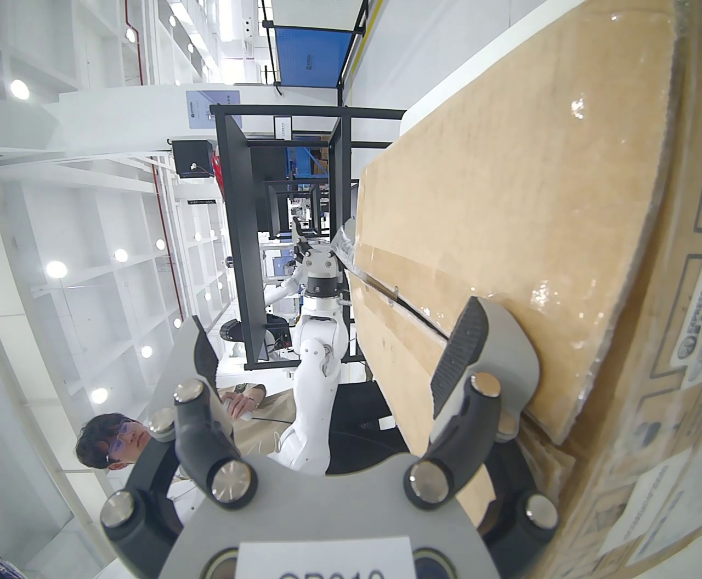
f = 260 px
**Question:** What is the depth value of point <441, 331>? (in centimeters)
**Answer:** 14.4 cm

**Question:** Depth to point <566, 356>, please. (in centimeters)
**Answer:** 7.4 cm

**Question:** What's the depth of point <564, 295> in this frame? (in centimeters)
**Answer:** 7.3 cm

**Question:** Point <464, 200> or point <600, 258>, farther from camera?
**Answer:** point <464, 200>

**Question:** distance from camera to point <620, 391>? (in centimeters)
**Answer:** 6.7 cm

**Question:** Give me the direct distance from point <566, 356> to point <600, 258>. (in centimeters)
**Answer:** 2.9 cm

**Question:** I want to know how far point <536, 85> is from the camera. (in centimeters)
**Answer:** 7.8 cm

